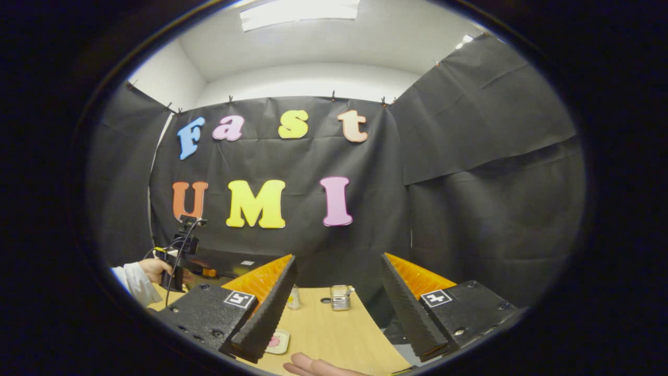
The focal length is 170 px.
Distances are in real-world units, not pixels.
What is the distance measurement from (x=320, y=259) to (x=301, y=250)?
12.4 centimetres

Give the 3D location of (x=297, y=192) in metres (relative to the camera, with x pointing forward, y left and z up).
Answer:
(0.965, 0.217, -0.008)

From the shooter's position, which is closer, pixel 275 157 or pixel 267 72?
pixel 275 157

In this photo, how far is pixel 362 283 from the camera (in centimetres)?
89.9

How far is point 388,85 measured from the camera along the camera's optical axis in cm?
147.1

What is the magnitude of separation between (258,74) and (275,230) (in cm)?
196.8

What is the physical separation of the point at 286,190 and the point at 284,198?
1.99 inches

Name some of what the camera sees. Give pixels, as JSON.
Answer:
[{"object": "small plate", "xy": [276, 342]}]

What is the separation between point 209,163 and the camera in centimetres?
87.0

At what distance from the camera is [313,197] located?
3.176 ft

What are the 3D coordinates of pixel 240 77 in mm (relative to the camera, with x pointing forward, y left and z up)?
(1353, 1162, 1591)

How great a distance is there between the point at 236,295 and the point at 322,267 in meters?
0.94

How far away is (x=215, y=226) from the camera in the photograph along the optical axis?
0.82 meters

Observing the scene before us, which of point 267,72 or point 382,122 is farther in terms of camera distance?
point 267,72

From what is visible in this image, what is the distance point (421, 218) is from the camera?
0.87 meters

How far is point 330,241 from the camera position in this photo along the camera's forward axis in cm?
92.8

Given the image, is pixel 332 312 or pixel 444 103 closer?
pixel 332 312

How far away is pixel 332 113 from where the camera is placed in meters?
1.13
